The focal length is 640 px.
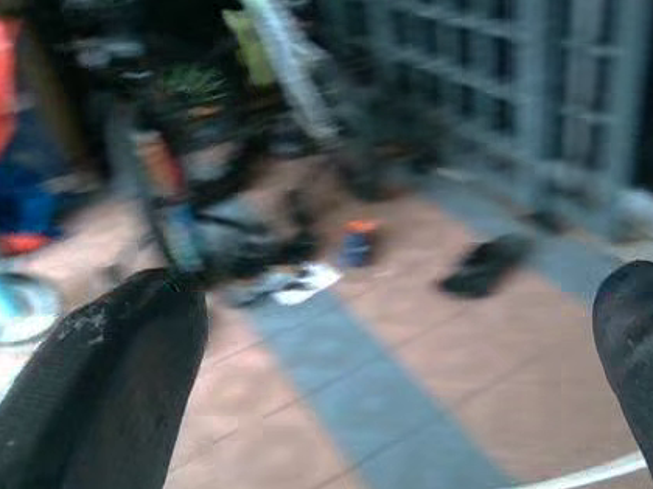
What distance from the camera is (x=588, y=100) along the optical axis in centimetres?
121.8

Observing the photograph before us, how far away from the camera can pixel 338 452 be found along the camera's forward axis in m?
1.014

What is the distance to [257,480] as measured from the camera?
1.004 metres

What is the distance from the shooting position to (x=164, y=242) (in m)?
1.203

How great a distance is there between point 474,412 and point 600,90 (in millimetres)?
660

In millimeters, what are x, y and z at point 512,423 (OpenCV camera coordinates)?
(299, 288, 987)

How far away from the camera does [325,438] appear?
1.040 m

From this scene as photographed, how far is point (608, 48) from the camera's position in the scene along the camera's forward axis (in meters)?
1.119

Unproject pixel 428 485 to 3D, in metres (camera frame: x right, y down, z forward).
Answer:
(0.156, 0.367, 0.940)

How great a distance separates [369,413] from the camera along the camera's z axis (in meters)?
1.061

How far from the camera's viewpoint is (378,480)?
961 millimetres

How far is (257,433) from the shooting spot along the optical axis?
3.521ft

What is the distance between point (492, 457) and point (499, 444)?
25mm

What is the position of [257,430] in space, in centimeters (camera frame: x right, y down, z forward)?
(-11.7, 31.9, 107.9)

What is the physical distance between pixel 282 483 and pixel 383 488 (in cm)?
16.2
